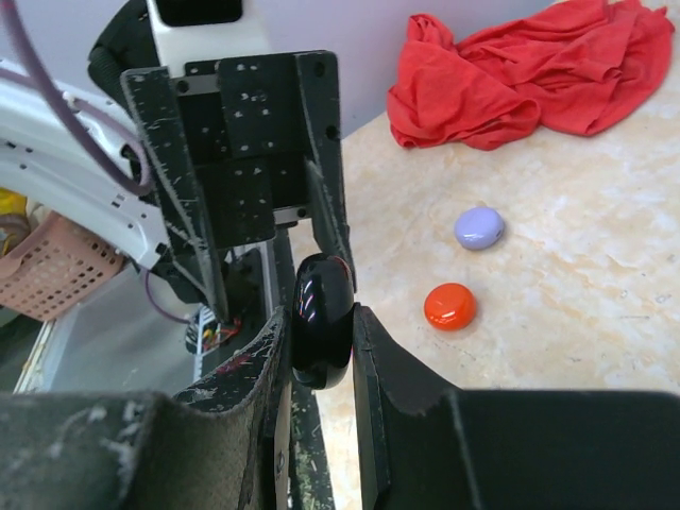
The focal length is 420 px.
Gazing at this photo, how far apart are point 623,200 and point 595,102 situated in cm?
14.5

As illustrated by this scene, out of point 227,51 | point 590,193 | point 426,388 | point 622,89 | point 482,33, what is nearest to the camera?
point 426,388

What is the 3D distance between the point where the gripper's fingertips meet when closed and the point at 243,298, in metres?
0.425

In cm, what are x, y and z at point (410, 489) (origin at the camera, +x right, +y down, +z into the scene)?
(1.1, 3.5, 6.2)

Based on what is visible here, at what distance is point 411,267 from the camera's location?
18.41 inches

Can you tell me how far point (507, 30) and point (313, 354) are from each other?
622 mm

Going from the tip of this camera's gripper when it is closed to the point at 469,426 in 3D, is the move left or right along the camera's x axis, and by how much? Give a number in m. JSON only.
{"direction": "right", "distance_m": 0.016}

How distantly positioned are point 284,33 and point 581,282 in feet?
1.807

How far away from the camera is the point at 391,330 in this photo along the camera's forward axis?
430 millimetres

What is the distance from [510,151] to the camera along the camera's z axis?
1.629 ft

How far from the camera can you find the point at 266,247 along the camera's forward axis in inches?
25.11

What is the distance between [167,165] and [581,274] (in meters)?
0.342

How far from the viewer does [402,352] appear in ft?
0.328

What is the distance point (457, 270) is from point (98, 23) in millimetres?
607

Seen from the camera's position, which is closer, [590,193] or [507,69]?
[590,193]

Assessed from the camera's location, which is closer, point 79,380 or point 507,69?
point 507,69

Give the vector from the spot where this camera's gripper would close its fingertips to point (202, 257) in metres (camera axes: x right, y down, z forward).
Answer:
(-0.057, -0.021, 0.034)

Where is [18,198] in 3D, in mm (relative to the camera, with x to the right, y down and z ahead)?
(-598, -112, 765)

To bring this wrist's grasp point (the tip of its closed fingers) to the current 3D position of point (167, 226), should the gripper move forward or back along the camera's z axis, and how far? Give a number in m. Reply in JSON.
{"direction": "forward", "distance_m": 0.067}

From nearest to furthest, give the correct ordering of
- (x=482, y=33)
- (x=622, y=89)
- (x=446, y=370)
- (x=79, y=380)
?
(x=446, y=370), (x=622, y=89), (x=482, y=33), (x=79, y=380)

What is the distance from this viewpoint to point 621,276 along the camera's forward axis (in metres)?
0.342

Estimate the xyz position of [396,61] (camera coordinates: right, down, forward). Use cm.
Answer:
(9.5, -33.0, 69.1)

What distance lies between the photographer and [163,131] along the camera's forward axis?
0.189 metres

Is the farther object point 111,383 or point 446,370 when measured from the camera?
point 111,383

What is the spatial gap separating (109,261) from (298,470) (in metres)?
0.655

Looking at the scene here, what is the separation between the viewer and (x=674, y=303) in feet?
1.020

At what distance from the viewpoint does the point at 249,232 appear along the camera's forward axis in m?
0.241
